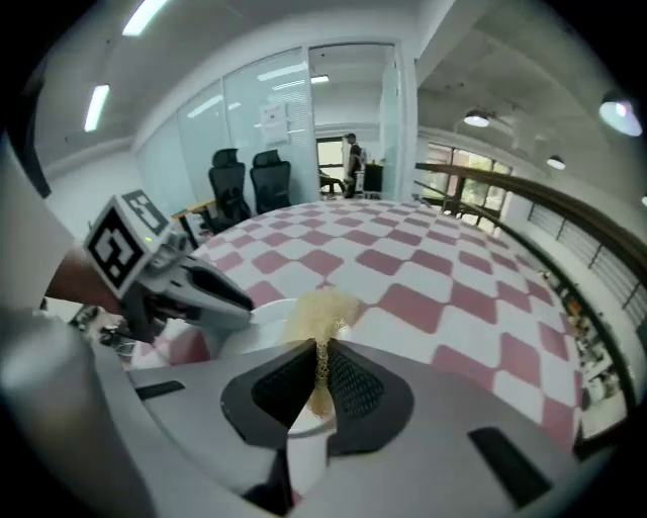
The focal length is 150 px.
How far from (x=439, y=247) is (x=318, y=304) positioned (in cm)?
34.9

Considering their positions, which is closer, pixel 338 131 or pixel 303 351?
pixel 303 351

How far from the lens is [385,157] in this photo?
1.91m

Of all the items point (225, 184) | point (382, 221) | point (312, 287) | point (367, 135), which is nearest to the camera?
point (312, 287)

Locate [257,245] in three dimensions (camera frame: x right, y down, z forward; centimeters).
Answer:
(-17.9, -4.8, 39.1)

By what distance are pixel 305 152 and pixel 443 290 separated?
5.982 feet

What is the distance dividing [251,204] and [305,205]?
148.2 centimetres

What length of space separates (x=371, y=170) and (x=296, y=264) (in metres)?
2.81

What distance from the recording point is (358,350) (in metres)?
0.09

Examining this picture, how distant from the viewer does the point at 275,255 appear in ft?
1.11

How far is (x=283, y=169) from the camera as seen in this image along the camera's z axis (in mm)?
1417

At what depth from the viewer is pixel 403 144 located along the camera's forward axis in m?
1.22

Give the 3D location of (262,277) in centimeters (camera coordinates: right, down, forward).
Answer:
(-11.6, 2.8, 27.7)

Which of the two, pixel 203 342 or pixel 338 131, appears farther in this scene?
pixel 338 131

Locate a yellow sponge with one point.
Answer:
[321, 310]

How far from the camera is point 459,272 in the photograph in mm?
238

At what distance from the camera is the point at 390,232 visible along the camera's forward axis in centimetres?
39.5

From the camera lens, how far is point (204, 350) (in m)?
0.15
